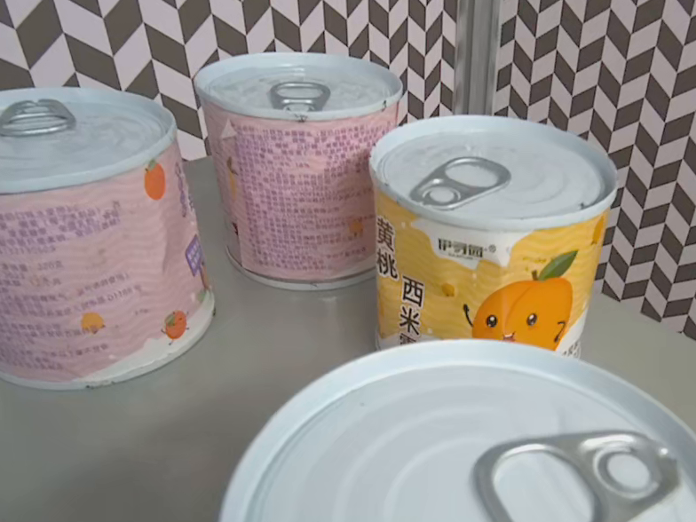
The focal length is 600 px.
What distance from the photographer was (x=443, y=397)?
10.7 cm

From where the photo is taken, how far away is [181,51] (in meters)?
0.492

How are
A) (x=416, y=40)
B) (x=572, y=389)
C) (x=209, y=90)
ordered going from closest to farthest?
(x=572, y=389) → (x=209, y=90) → (x=416, y=40)

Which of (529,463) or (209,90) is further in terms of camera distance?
(209,90)

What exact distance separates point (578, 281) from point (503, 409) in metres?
0.081

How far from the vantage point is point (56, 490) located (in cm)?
16.7

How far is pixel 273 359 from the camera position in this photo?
209 millimetres

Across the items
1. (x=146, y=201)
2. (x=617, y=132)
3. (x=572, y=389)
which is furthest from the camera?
(x=617, y=132)

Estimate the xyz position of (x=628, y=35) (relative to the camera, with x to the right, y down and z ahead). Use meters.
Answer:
(0.258, -0.187, 0.549)

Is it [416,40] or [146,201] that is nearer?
[146,201]

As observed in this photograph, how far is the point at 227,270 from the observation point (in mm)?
257

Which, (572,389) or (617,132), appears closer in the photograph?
(572,389)

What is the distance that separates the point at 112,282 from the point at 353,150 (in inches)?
3.56

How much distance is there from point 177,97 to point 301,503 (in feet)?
1.459

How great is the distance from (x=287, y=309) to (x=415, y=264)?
0.246 ft

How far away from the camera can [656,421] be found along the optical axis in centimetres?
9.6

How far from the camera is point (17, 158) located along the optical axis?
19.1 centimetres

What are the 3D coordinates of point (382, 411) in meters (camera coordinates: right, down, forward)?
(0.007, 0.026, 0.105)

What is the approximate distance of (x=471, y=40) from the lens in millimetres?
652

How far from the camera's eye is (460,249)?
0.528ft

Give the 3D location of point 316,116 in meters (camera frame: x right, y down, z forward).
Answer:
(-0.007, -0.043, 0.218)

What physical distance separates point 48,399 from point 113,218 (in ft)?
0.191

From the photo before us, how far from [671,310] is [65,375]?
0.583 metres
